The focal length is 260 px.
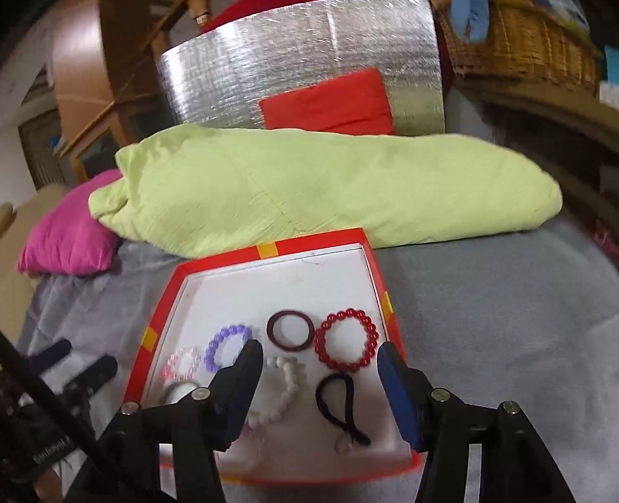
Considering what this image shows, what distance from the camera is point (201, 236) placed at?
374 mm

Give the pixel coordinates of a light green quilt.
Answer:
(314, 186)

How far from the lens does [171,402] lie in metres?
0.19

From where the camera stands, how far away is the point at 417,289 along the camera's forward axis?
9.86 inches

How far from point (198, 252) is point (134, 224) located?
135 mm

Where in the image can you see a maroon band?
[291, 330]

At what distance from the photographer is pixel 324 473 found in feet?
0.41

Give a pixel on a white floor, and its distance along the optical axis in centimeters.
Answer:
(239, 293), 29.9 centimeters

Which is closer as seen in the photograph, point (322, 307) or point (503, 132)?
point (322, 307)

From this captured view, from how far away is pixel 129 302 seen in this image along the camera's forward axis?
0.36 meters

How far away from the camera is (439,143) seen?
0.35 m

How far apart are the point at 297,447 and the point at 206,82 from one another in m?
1.04

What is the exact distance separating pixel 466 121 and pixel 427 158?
686 millimetres

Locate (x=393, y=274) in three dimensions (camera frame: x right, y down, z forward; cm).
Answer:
(9.5, 2.5, 27.7)

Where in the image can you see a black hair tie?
(341,405)

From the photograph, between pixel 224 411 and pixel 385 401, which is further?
pixel 385 401

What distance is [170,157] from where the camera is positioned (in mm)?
385

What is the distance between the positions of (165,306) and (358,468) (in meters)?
0.29

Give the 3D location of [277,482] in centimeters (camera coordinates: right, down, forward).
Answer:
(-2.2, 14.4, 10.9)

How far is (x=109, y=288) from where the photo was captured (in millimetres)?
429

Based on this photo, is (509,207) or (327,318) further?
(509,207)
